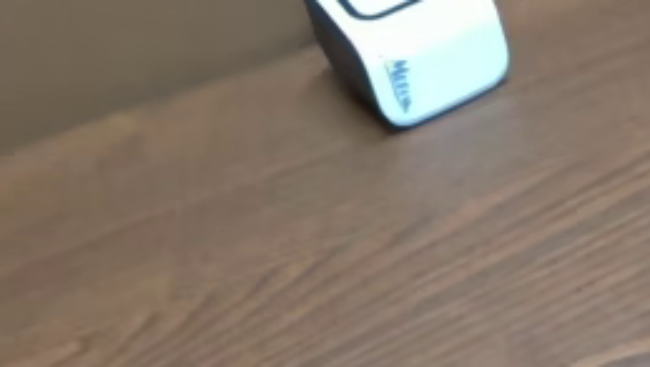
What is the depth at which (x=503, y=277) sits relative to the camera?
0.357 metres

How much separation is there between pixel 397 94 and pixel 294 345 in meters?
0.173

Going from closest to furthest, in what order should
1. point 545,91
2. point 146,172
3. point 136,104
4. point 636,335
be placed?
point 636,335
point 545,91
point 146,172
point 136,104

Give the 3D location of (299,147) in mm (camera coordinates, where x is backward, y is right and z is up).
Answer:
(-502, -15, 23)

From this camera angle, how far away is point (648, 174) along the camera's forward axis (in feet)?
1.271

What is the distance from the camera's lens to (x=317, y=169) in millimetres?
474

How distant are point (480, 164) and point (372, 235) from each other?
7.3cm

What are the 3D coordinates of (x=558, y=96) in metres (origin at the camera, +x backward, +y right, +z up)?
(-0.466, 0.135, 0.050)

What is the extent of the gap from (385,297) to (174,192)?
0.184 meters

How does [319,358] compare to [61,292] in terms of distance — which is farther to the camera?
[61,292]

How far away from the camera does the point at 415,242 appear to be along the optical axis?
1.294 ft

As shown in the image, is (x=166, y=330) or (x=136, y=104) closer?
(x=166, y=330)

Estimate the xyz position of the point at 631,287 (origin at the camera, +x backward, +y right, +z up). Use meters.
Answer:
(-0.332, 0.125, -0.042)

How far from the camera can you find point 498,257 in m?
0.369

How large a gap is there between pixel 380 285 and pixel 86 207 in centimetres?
22.3

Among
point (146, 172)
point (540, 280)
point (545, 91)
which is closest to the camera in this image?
point (540, 280)

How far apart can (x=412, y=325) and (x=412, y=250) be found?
5.0 cm

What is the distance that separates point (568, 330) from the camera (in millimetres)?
323

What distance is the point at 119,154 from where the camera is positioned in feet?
1.843

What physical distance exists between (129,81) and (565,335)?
0.425 meters

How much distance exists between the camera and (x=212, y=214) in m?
0.467

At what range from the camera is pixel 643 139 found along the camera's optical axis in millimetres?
411

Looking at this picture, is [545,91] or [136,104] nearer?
[545,91]
